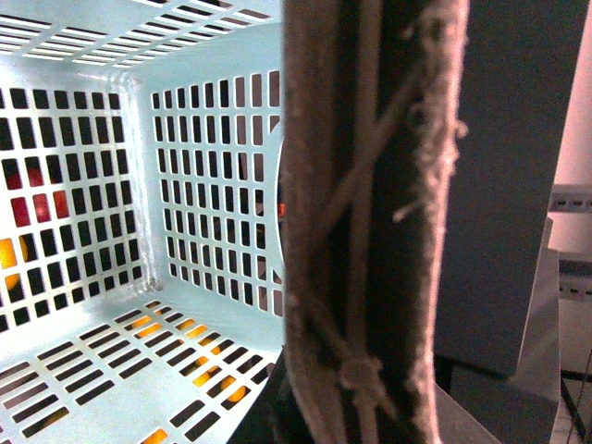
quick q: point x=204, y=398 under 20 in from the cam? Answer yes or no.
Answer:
Yes.
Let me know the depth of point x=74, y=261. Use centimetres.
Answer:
31.5
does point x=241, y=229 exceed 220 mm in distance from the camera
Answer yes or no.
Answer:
Yes.
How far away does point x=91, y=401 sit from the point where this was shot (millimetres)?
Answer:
251
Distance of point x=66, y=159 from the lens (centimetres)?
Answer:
28.9
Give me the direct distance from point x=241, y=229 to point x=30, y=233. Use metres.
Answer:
0.161
